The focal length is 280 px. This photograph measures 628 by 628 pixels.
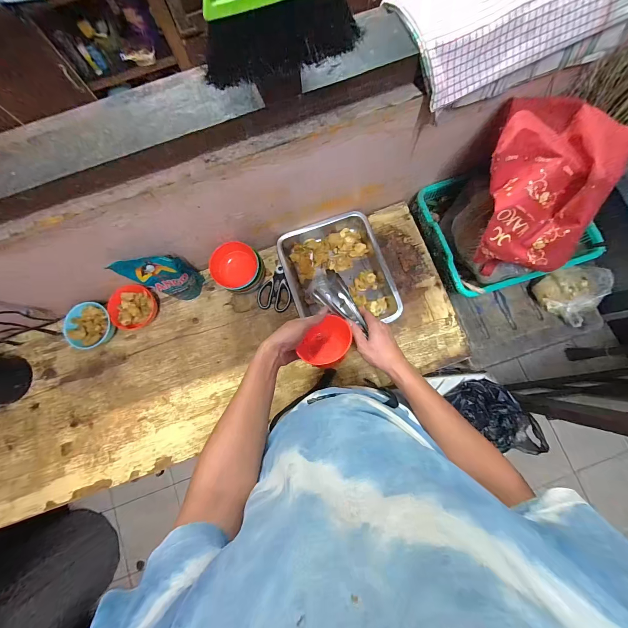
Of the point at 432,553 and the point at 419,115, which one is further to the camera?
the point at 419,115

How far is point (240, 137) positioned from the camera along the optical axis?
434 mm

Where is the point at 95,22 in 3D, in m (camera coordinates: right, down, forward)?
(-0.858, -1.145, 1.113)

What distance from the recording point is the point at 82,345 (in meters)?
0.686

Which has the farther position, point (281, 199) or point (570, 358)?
point (570, 358)

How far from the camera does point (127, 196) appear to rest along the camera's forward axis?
440 mm

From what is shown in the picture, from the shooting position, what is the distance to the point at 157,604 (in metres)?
0.222

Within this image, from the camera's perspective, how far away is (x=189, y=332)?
2.386 ft

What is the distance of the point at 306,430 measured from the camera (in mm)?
379

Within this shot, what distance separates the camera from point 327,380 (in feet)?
2.256

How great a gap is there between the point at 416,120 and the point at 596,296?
2.117 feet

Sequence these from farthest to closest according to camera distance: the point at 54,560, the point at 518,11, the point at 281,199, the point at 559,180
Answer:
the point at 54,560 → the point at 281,199 → the point at 559,180 → the point at 518,11

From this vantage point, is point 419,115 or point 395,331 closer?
point 419,115

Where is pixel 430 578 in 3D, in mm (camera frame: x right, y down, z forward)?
(71, 160, 172)

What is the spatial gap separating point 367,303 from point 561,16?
0.554m

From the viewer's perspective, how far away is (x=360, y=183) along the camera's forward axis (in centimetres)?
67.4

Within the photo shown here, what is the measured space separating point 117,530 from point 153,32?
218.9 centimetres

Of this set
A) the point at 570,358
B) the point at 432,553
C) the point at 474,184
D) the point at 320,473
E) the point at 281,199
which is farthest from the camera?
the point at 570,358

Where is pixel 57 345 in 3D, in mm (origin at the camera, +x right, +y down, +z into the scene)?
(-657, 80, 724)

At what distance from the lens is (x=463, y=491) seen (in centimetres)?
26.1

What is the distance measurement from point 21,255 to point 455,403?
1.188 metres

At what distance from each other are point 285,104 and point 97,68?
1.391 m

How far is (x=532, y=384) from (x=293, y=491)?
1619mm
